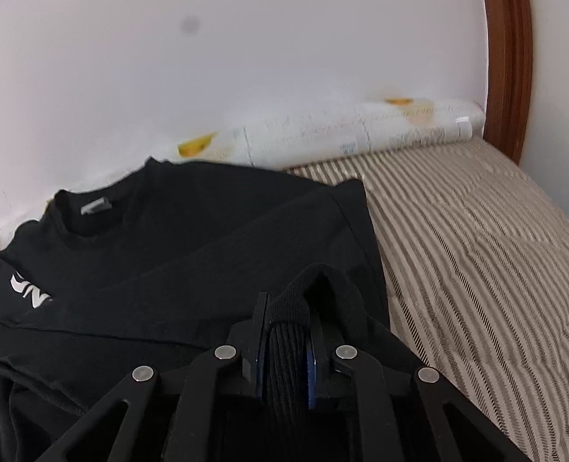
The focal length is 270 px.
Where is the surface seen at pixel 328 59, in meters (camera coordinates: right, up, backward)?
(0.049, 0.193, -0.256)

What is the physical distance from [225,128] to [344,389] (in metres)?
0.295

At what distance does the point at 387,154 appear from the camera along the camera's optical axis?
269 mm

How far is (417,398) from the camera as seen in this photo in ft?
0.183

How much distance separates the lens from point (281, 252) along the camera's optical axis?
0.498 feet

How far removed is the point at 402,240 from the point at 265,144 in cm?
16.7

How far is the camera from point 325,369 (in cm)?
7.3

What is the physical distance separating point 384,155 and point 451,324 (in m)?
0.195

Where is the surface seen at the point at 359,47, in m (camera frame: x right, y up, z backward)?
(0.085, 0.209, -0.248)

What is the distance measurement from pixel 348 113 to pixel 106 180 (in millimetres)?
311

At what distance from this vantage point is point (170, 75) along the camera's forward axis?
0.244m

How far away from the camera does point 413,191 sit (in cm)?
22.1

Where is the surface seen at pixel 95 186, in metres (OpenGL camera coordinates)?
(-0.252, 0.060, -0.292)

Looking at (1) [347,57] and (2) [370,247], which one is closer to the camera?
(2) [370,247]

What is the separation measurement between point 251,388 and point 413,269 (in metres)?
0.137

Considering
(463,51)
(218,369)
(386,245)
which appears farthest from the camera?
(463,51)

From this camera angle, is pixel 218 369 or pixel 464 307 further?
pixel 464 307

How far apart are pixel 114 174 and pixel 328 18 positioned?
0.318 m

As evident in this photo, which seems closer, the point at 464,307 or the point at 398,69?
the point at 464,307

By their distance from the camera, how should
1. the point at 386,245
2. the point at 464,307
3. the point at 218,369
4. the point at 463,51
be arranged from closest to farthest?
1. the point at 218,369
2. the point at 464,307
3. the point at 386,245
4. the point at 463,51

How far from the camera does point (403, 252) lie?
17.6cm

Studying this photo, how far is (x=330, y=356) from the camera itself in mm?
78

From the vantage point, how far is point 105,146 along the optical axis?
0.280 m
